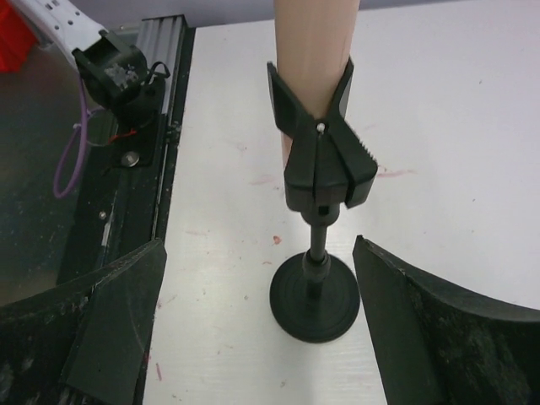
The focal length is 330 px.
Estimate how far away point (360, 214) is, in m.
0.455
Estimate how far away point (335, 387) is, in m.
0.362
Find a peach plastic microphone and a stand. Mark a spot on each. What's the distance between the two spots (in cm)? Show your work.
Peach plastic microphone: at (314, 29), depth ≈ 12.6 cm
Stand: at (331, 170), depth ≈ 13.8 cm
Gap in the image plane ≈ 5.4 cm
Depth gap = 13.8 - 12.6 = 1.2 cm
Distance = √(gap in the image plane² + depth gap²) = √(5.4² + 1.2²) = 5.5 cm
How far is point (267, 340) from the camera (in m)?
0.392
